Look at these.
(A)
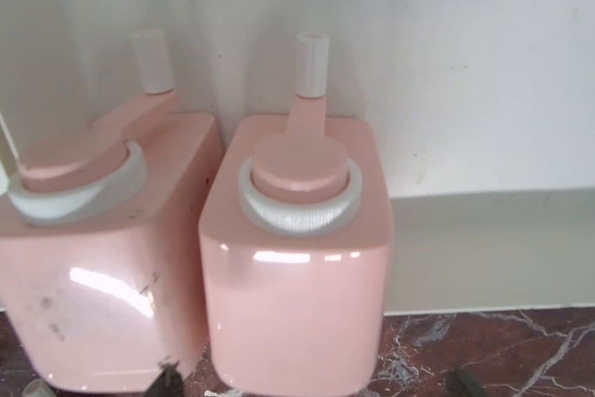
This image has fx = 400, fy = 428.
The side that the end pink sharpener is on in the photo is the left.
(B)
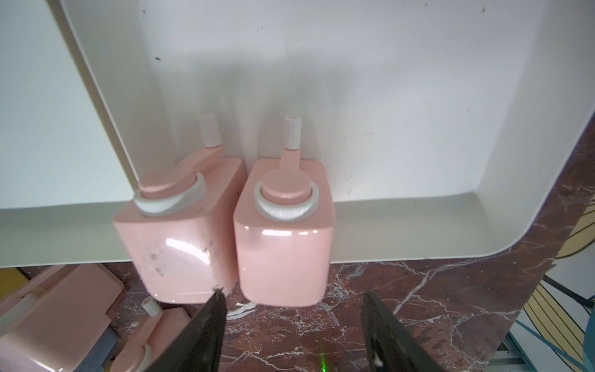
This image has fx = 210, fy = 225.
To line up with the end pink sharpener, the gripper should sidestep left.
